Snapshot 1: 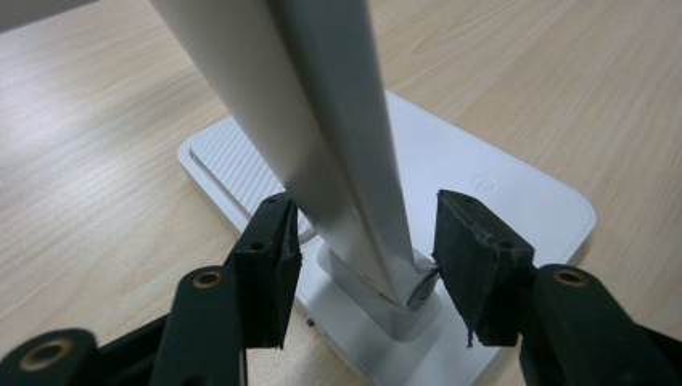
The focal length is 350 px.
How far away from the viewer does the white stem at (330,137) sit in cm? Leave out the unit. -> 4.6
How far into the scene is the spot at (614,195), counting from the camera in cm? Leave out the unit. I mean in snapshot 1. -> 17.0
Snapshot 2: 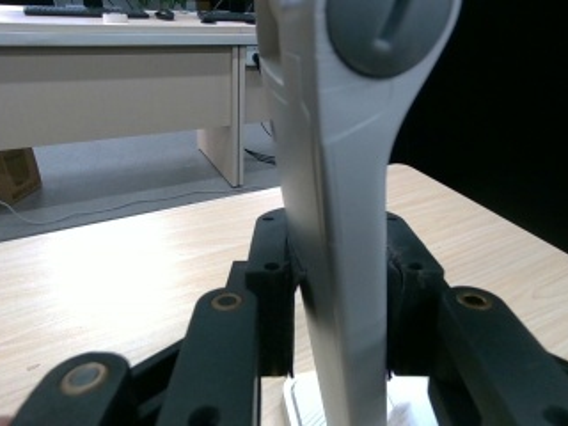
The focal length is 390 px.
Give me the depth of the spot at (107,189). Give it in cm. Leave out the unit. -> 188.4
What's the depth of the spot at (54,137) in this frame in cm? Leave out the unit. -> 148.8
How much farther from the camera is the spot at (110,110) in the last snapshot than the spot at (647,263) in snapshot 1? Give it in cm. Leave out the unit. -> 137.8
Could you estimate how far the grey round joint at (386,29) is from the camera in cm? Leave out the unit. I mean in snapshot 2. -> 5.5
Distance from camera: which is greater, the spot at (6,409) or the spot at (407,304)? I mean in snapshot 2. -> spot at (6,409)
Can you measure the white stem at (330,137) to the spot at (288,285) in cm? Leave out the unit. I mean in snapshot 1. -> 4.7
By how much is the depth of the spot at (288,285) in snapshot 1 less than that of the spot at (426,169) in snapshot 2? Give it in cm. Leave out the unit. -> 139.7
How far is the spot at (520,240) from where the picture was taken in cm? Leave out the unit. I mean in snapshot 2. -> 53.1
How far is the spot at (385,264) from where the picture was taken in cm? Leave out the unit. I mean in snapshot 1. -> 7.3
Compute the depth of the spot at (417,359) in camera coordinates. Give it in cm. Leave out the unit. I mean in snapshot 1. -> 11.0
